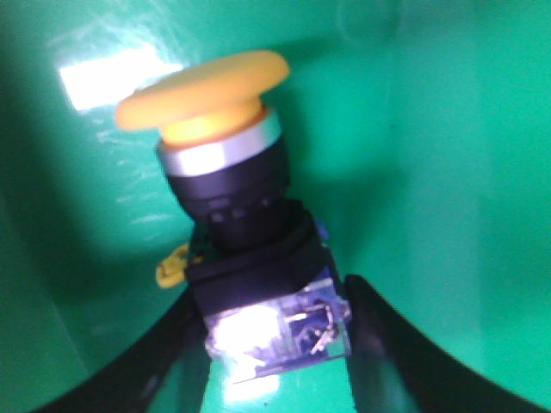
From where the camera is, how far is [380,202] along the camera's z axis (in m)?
0.133

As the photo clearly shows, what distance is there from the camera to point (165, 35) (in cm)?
11.0

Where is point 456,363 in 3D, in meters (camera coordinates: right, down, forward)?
(0.032, 0.029, 0.074)

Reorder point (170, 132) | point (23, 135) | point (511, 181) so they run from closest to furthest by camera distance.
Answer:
point (170, 132) → point (23, 135) → point (511, 181)

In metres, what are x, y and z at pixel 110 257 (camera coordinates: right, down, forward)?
(-0.049, 0.018, 0.129)

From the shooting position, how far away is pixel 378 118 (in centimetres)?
12.4

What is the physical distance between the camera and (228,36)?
0.368 feet

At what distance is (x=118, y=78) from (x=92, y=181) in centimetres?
3.0

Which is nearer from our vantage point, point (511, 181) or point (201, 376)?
point (201, 376)

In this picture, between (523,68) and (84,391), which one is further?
(523,68)

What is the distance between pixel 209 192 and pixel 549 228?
0.118 metres

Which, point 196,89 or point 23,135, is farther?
point 23,135

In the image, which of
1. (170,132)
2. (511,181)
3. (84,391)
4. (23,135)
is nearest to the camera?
(84,391)

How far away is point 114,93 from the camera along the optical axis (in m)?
0.114

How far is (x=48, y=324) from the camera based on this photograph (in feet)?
0.424

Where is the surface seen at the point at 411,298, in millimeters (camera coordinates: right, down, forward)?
(47, 35, 146)

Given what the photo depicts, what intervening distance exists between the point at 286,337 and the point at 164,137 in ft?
0.181

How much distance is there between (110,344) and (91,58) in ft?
0.290

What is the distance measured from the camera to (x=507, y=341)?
0.154m

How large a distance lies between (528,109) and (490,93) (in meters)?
0.014

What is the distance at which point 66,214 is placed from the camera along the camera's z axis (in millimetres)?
123

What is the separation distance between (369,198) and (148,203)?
0.067 meters

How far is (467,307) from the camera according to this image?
0.150 metres
